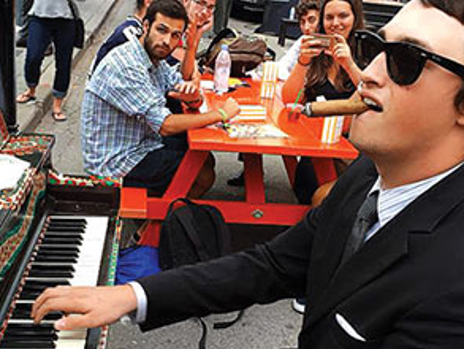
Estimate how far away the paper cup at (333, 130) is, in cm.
364.5
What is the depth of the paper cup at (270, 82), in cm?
501.6
